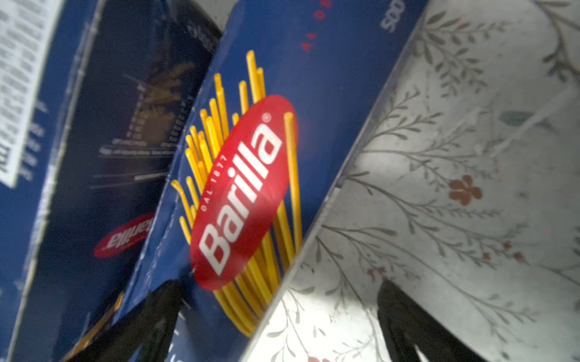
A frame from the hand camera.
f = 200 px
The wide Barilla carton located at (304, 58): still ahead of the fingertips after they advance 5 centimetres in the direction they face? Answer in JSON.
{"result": false}
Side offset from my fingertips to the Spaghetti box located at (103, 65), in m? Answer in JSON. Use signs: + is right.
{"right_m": -0.047}
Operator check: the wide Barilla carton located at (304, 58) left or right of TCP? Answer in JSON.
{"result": "right"}
